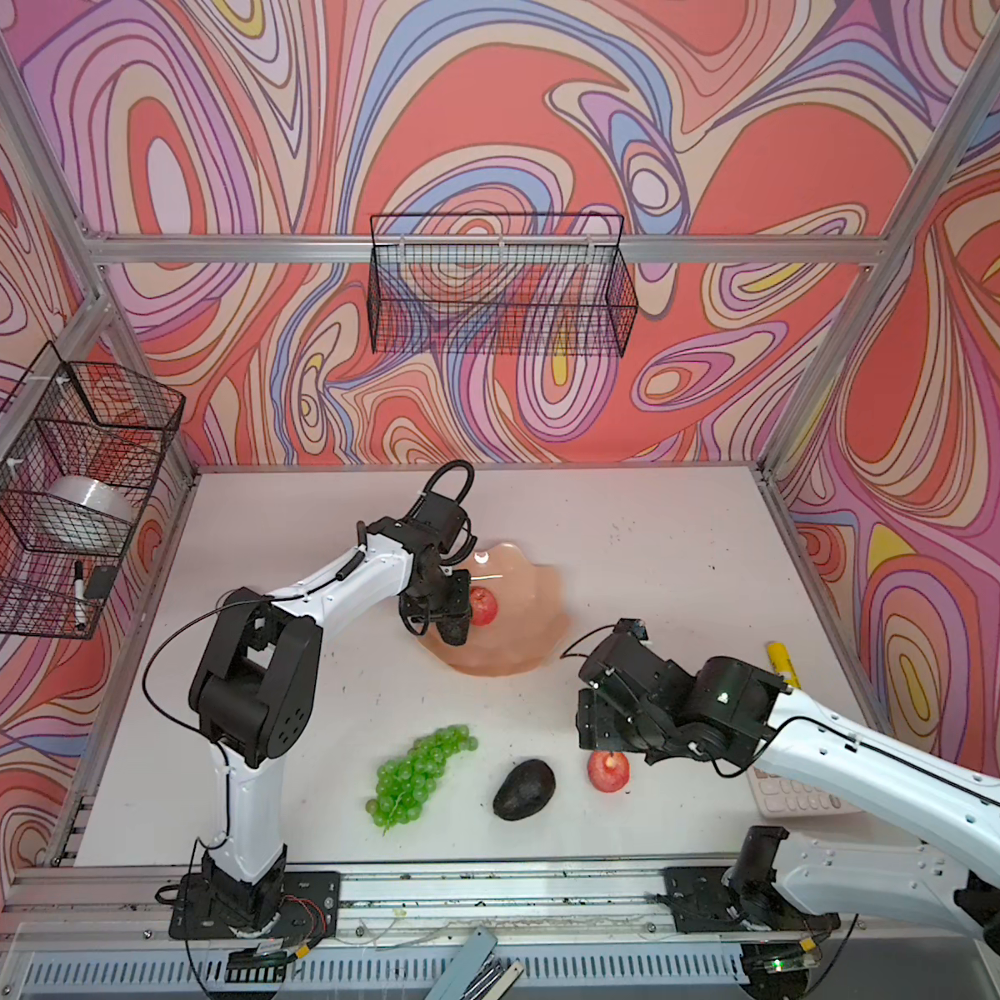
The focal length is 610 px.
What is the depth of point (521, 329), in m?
1.057
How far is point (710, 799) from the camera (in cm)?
83.6
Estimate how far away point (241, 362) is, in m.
1.087
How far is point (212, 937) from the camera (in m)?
0.718
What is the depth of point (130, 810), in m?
0.820
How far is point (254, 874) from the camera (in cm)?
62.4
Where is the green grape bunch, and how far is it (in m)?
(404, 783), 0.798 m
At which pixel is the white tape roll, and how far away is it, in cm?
(77, 513), 71.0 cm
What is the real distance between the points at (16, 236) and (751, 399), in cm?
121.3
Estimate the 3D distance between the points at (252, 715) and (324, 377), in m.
0.750
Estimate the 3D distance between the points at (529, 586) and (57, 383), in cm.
74.6
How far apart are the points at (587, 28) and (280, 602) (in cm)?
78.5
